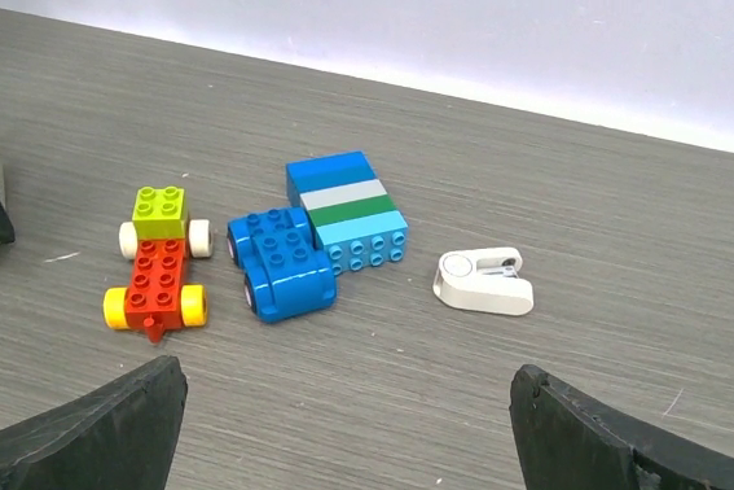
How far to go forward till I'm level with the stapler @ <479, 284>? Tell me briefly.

About 17.6 centimeters, forward only.

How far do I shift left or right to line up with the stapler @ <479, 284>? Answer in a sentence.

I'd say 8.7 centimeters right.

